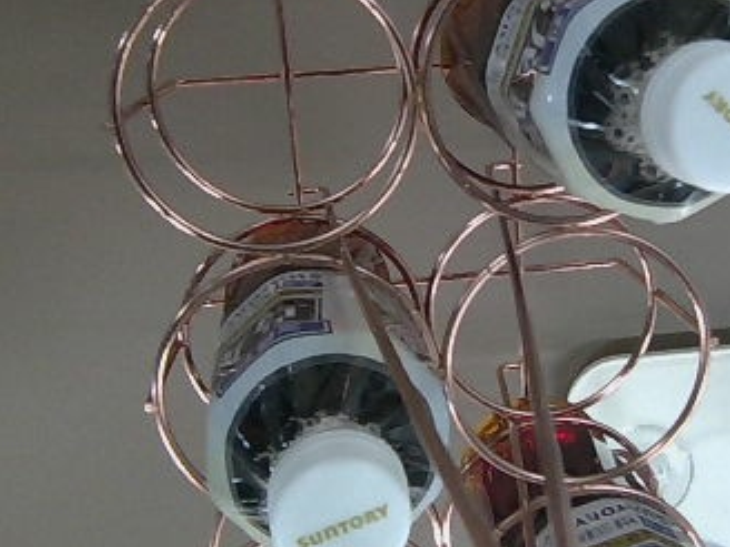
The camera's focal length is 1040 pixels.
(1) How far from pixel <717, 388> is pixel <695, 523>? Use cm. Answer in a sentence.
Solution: The real-world distance between pixel <695, 523> and pixel <717, 388> is approximately 10.0cm.
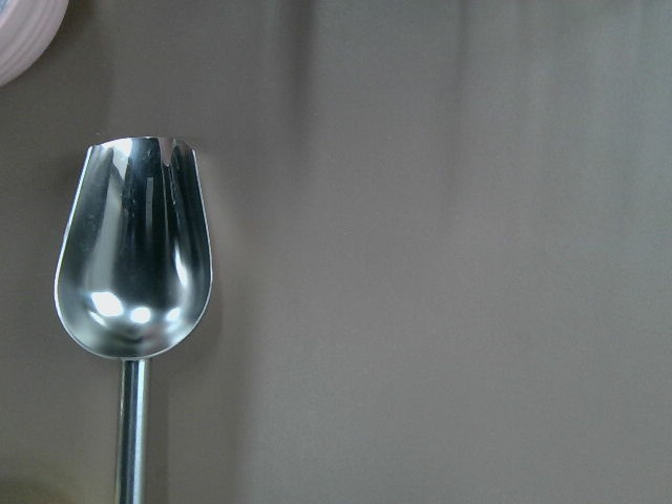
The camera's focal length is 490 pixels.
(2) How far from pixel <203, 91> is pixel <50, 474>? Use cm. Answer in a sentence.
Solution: The real-world distance between pixel <50, 474> and pixel <203, 91> is approximately 29.6cm.
